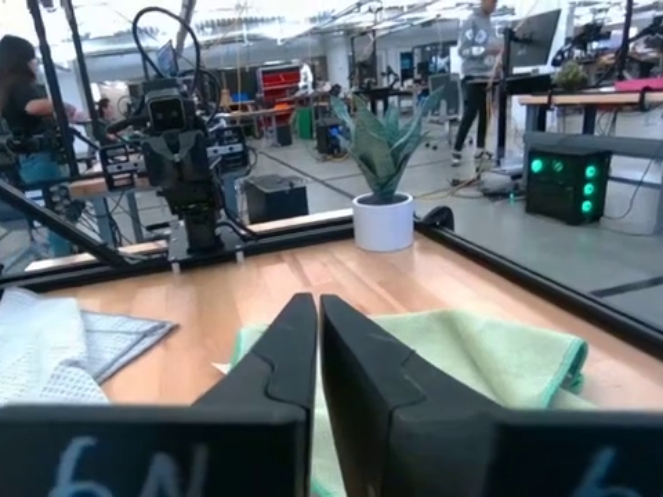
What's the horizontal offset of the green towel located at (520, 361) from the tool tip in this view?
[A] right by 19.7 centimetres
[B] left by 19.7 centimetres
A

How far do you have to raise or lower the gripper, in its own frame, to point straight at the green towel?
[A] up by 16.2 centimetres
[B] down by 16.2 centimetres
B

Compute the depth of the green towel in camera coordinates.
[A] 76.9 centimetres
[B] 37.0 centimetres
B

